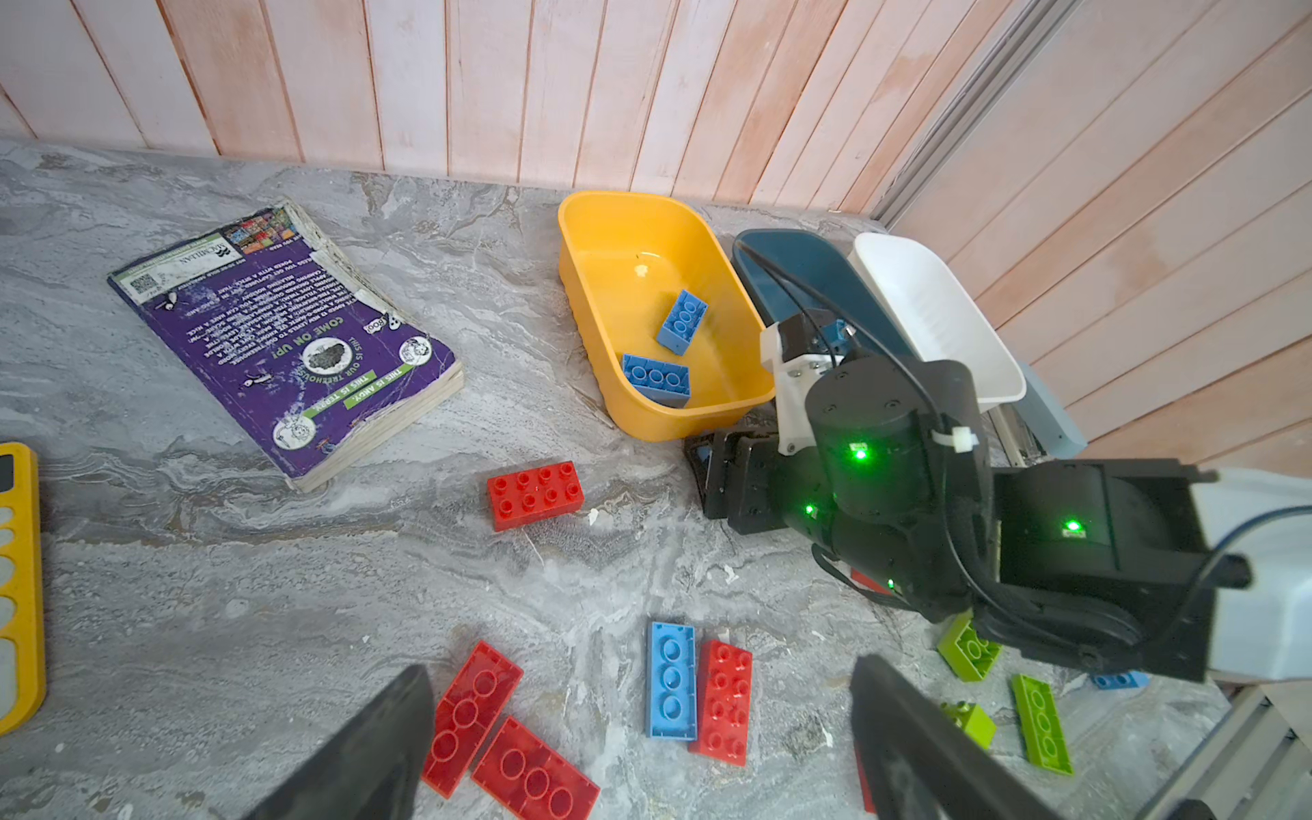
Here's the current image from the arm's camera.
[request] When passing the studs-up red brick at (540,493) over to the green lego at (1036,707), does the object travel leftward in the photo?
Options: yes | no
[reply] no
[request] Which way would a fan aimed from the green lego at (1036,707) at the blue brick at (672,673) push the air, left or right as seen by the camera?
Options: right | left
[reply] left
